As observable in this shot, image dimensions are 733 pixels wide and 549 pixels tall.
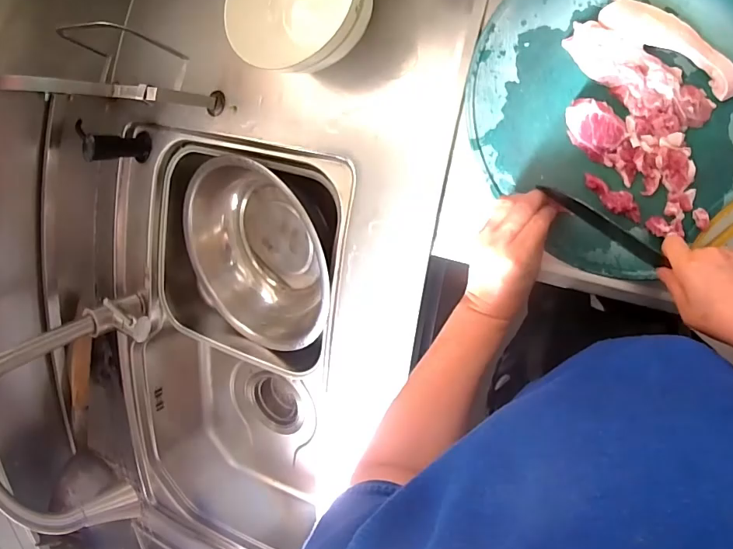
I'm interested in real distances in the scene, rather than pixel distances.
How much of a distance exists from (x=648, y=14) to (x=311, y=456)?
36.37 inches

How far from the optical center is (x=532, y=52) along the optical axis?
421 millimetres

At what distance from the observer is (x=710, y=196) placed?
1.254 feet

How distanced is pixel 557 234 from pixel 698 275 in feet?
0.552

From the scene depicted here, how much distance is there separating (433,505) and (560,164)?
13.61 inches

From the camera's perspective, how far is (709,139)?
0.369 meters

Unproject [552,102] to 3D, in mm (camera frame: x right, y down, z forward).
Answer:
(177, -171, 422)

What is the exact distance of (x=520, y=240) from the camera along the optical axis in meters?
0.407

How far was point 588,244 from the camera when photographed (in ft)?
1.459

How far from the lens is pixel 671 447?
0.678 feet

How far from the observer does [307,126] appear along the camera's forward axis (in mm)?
545

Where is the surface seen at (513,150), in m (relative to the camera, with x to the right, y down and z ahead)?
(0.145, -0.125, 0.453)

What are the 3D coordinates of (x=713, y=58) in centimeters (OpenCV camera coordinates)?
(31.9, -21.4, 33.3)

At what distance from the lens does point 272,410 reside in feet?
3.214

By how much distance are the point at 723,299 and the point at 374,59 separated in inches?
16.82

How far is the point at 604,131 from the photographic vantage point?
1.267 ft

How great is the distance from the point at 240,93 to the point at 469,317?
0.395 meters
